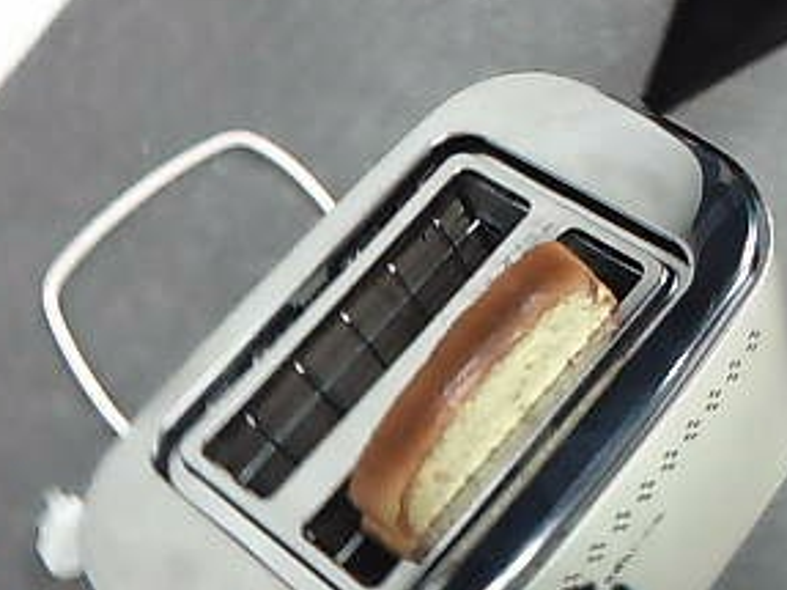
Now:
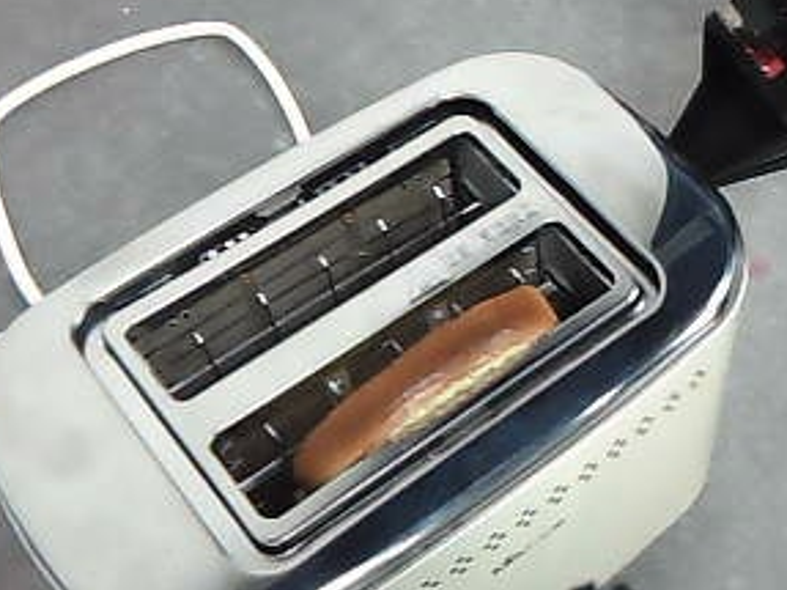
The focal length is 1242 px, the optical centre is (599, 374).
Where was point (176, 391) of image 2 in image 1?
[260, 490]
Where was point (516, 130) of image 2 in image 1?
[511, 151]
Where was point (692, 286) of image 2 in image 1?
[720, 251]
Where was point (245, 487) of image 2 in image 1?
[342, 562]
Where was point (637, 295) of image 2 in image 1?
[668, 275]
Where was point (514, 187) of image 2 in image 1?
[524, 207]
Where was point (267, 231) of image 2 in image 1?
[307, 317]
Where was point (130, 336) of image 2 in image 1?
[206, 452]
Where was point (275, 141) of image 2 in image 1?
[311, 227]
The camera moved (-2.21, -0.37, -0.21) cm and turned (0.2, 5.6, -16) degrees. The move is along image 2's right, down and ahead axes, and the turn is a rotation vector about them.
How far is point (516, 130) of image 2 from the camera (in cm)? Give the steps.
In image 1: (511, 151)
Lens distortion: small
With the camera's turn undone = (511, 151) rotated by (-0.2, -5.6, 16) degrees = (455, 121)
Disparity in x = 455 - 516 = -61 px
Pixels from centre = 455 - 599 = -144 px
Depth = (focal length * move right - pixels from centre * move ahead) / disparity = (1242 * (-2.21) - (-144) * (-0.21)) / (-61) = (-2744.82 - 30.24) / (-61) = -2775.06 / (-61) = 45.5 cm
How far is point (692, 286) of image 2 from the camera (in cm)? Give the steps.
In image 1: (720, 251)
Lens distortion: small
With the camera's turn undone = (720, 251) rotated by (-0.2, -5.6, 16) degrees = (628, 277)
Disparity in x = 628 - 692 = -64 px
Pixels from centre = 628 - 599 = 29 px
Depth = (focal length * move right - pixels from centre * move ahead) / disparity = (1242 * (-2.21) - 29 * (-0.21)) / (-64) = (-2744.82 - (-6.09)) / (-64) = -2738.73 / (-64) = 42.8 cm
